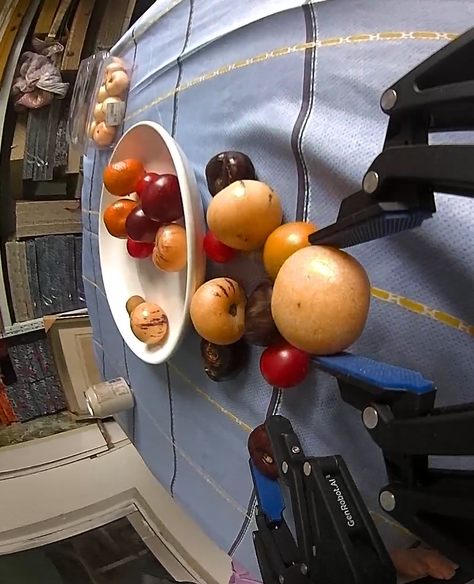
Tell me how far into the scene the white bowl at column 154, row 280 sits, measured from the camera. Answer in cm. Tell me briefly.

Around 31.7 centimetres.

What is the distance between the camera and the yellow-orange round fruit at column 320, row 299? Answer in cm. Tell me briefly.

Looks like 10.2 centimetres.

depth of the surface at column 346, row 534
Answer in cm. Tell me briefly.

Its depth is about 7.8 centimetres.

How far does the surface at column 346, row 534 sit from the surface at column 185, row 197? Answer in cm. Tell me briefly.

Estimated: 21.4 centimetres.

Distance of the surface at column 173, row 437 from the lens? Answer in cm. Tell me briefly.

Roughly 38.7 centimetres from the viewpoint.

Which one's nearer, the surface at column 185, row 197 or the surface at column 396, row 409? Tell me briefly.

The surface at column 396, row 409, by the look of it.

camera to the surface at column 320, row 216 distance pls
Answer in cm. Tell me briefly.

Approximately 16.0 centimetres.

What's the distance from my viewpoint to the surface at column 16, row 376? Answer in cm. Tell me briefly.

About 119.4 centimetres.

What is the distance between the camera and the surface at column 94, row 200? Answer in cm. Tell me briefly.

It's 49.0 centimetres away.

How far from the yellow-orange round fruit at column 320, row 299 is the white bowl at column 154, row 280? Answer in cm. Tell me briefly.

That's roughly 24.9 centimetres.

